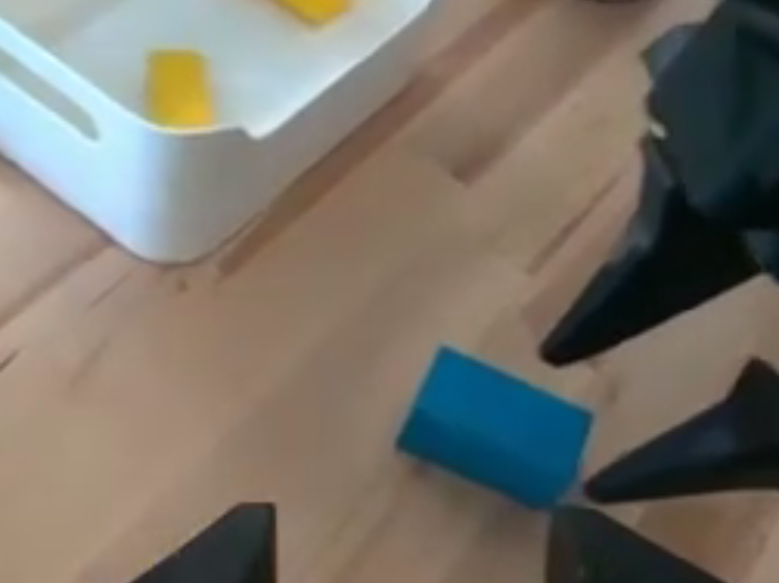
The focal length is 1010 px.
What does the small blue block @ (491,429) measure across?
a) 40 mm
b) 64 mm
a) 40 mm
